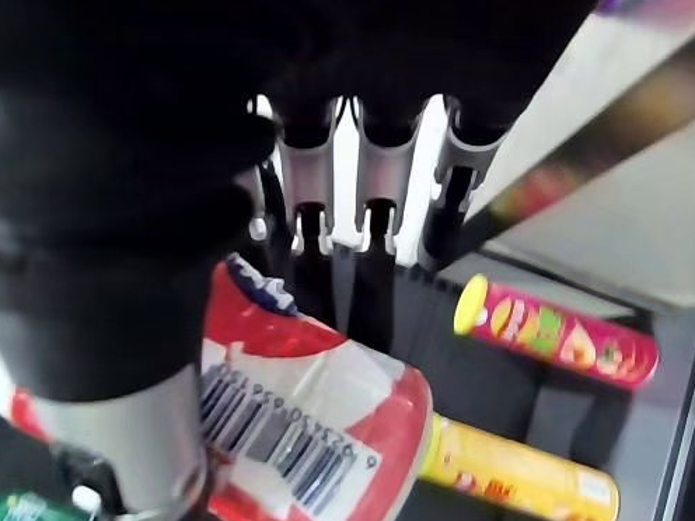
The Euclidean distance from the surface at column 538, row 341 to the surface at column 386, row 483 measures 46 centimeters.
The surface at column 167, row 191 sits 5 centimeters from the camera.
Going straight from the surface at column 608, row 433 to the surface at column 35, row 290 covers 58 centimeters.
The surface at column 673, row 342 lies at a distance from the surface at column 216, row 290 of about 53 centimeters.
